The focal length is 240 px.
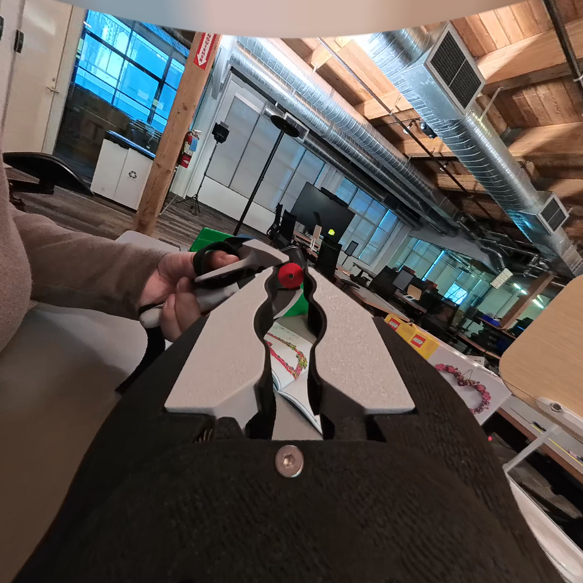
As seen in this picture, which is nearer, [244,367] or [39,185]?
[244,367]

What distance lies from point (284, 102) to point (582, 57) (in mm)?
3654

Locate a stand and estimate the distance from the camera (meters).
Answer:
[542,362], 0.356 meters

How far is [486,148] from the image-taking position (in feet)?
8.929

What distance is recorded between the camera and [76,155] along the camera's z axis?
3473 millimetres

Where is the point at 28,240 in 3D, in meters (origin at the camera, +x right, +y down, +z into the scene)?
(-0.252, -0.049, 0.235)

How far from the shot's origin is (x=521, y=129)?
3191mm

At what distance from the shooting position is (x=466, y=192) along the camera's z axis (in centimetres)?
471.7

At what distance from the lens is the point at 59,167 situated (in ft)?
1.340

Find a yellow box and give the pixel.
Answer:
[410, 337]

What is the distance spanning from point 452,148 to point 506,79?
677 millimetres

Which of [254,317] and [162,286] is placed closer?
[254,317]

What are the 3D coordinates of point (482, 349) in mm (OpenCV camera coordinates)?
(2787, 838, 3561)

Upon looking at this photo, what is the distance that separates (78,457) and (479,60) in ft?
13.595

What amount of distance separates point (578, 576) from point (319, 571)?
0.528m

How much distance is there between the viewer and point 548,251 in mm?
4231

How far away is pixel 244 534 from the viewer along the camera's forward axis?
4.1 centimetres

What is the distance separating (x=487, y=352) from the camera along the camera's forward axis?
3557mm

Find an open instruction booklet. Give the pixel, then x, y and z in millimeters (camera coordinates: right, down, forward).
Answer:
(290, 362), at (-2, 112, 385)

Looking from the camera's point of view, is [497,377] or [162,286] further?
[497,377]
